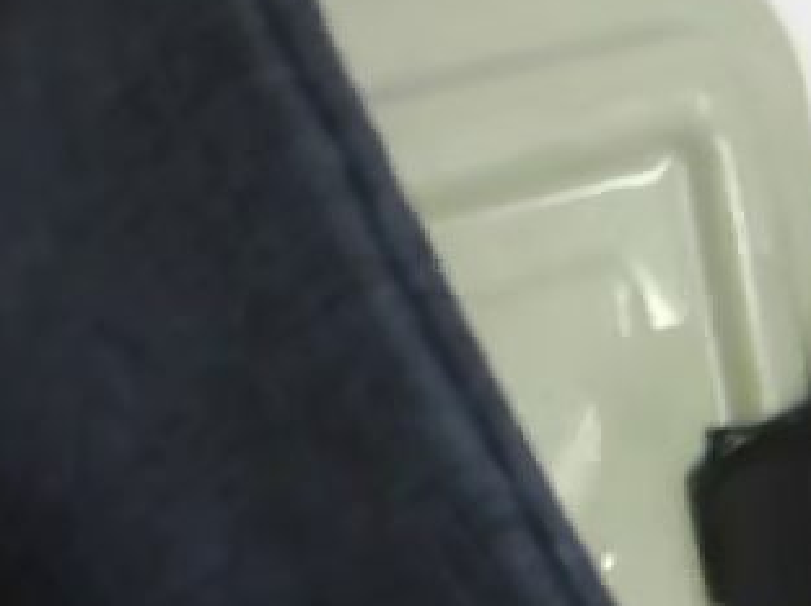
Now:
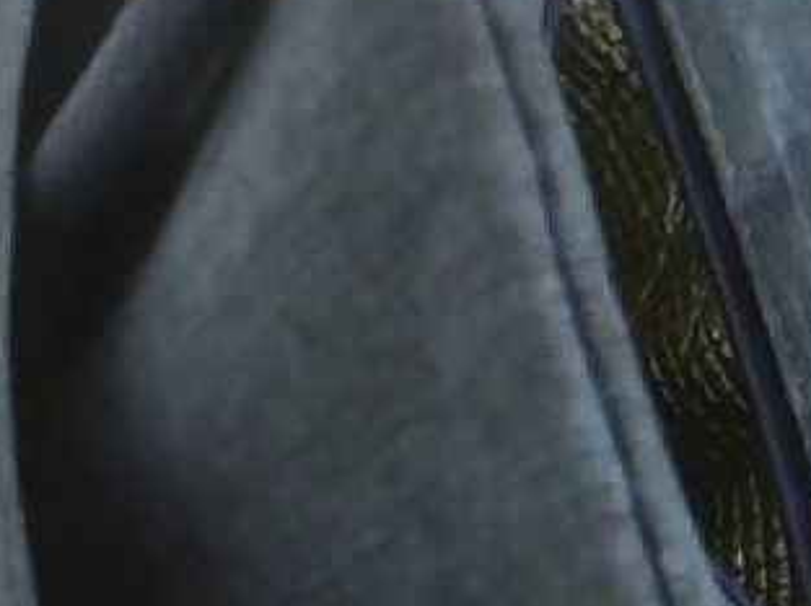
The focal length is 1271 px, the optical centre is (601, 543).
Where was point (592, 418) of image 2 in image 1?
moved
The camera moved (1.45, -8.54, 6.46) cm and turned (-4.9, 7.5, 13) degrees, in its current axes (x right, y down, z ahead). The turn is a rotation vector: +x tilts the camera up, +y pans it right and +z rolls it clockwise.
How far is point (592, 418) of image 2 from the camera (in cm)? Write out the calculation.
Same point in image 1: it moved, so can't triangulate
Depth by eye ~ 9.0 cm
